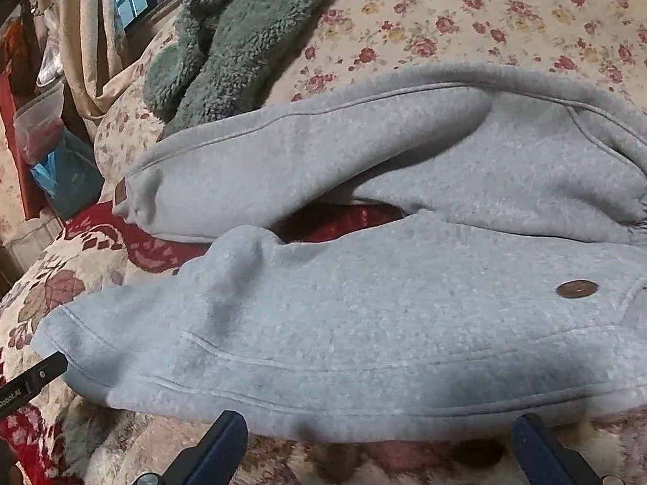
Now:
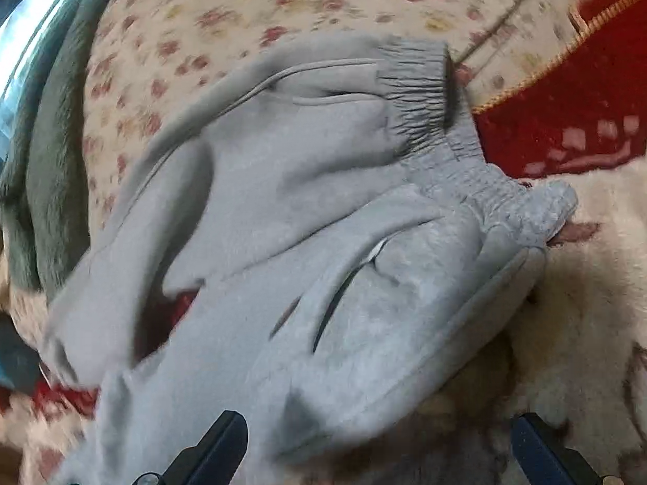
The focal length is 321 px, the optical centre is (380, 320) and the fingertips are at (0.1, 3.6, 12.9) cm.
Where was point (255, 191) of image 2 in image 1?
[519, 172]
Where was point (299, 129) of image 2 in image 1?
[581, 155]
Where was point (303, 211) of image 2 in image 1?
[555, 215]
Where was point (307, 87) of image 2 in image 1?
[604, 132]
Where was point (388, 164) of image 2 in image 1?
[621, 223]
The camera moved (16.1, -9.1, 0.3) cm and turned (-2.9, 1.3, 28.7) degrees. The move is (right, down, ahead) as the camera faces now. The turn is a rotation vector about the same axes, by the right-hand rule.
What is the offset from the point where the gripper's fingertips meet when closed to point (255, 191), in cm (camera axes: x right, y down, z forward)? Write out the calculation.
Match in image 1: (519, 172)
Lens distortion: too large to triangulate
Estimated depth ≈ 26.9 cm
Right of the camera ≈ -11.8 cm
Down from the camera ≈ -12.2 cm
Offset = (right, down, depth) - fingertips = (-11.8, -12.2, 26.9) - (0.1, 3.6, 12.9) = (-11.9, -15.8, 14.0) cm
Between the fingers? no
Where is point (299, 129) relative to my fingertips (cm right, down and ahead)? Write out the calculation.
Match in image 1: (581, 155)
Lens distortion: too large to triangulate
Estimated depth ≈ 23.5 cm
Right of the camera ≈ -7.0 cm
Down from the camera ≈ -16.5 cm
Offset = (right, down, depth) - fingertips = (-7.0, -16.5, 23.5) - (0.1, 3.6, 12.9) = (-7.1, -20.1, 10.6) cm
Between the fingers? no
